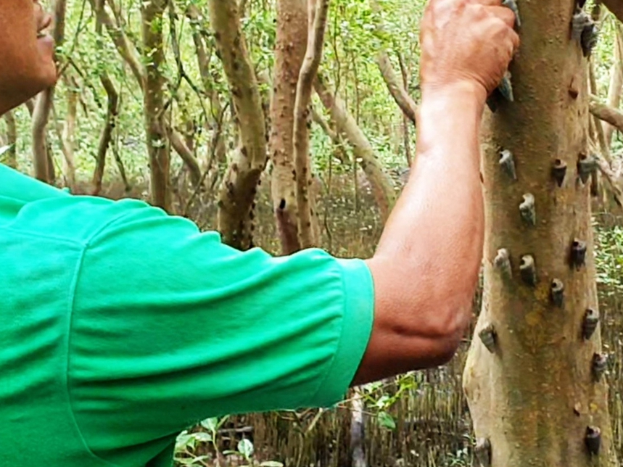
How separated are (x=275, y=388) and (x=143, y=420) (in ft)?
0.40

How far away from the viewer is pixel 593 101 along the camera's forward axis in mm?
8422

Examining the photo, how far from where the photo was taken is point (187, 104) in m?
7.79

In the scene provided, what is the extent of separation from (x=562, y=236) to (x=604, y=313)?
657cm

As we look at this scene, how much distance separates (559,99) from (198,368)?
25.8 inches

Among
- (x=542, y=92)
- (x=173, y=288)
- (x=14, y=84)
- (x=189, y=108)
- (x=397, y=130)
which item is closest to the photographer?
(x=173, y=288)

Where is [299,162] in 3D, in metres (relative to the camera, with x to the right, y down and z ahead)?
(-0.06, -0.34, 5.16)

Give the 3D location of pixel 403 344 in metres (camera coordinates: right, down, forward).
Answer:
(0.09, 0.10, 1.00)

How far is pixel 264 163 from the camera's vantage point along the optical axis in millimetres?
4699

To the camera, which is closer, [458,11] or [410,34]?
[458,11]

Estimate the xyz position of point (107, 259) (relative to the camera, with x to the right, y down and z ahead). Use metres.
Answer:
(-0.17, 0.02, 0.94)

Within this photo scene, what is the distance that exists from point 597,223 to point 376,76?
5.96 metres

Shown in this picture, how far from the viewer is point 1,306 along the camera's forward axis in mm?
937

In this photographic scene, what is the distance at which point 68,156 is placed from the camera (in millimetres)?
14569

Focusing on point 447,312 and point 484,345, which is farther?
point 484,345

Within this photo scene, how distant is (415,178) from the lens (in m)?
1.11

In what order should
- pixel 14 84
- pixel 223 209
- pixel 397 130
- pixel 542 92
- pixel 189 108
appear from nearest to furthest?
pixel 14 84 < pixel 542 92 < pixel 223 209 < pixel 189 108 < pixel 397 130

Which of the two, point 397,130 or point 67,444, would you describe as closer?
point 67,444

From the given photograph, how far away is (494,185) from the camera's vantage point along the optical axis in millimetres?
1418

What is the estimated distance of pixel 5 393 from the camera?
957mm

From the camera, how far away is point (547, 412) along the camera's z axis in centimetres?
152

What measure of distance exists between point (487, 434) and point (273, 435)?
3923mm

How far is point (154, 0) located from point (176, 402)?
589 centimetres
